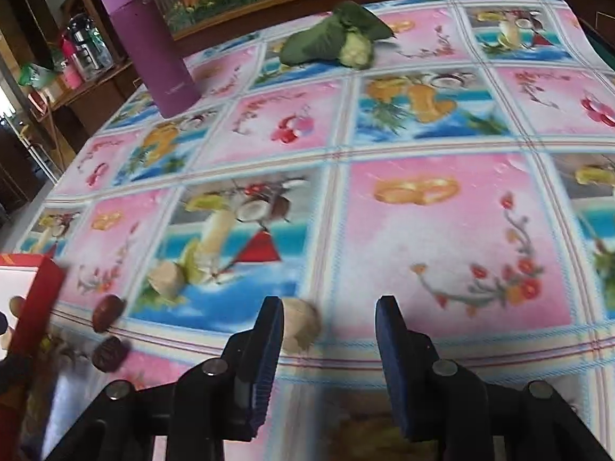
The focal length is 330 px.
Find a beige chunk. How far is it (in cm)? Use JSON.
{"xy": [300, 316], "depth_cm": 14.9}
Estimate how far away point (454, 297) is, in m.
0.15
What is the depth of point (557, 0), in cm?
30.6
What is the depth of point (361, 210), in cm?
20.1
